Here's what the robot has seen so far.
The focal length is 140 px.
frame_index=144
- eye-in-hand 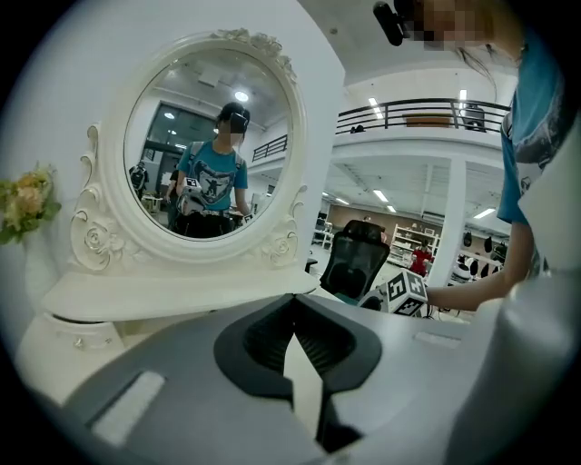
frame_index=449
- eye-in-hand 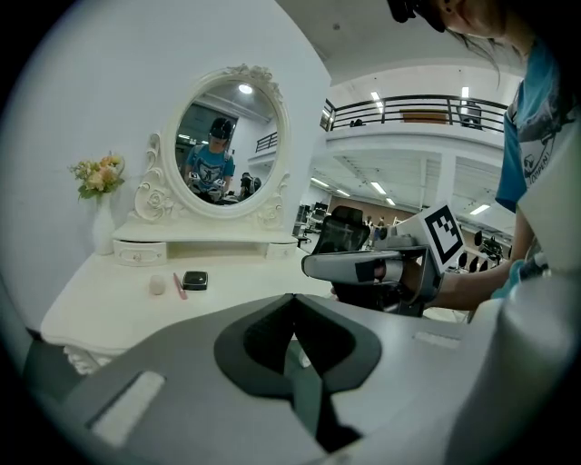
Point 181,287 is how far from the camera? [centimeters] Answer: ~28.6 cm
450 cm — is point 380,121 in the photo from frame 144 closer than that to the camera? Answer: yes
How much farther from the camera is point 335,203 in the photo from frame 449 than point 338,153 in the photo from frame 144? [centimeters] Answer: 263.6 cm
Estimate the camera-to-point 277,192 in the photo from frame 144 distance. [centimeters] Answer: ~43.9 cm
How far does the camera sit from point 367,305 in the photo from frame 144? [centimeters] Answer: ~32.5 cm
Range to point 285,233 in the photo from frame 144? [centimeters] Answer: ~47.3 cm
